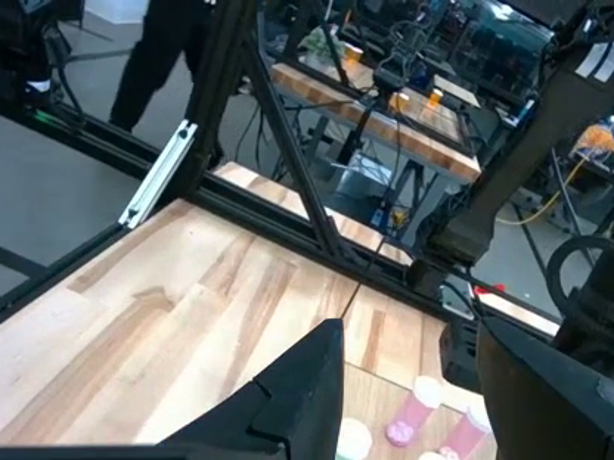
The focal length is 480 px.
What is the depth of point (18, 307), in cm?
39.7
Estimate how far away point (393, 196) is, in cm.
262.6
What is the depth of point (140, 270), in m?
0.499
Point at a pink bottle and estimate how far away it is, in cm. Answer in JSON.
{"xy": [424, 400], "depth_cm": 37.4}
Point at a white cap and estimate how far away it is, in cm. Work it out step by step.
Pixel: (354, 443)
Opposite edges: (352, 459), (358, 421)
Apparent size = √((358 − 352)² + (459 − 421)²) = 38 px
Physical size ≈ 2.3 cm
Distance = focal length × physical size ÷ apparent size = 480 × 2.3 ÷ 38 = 29.1 cm
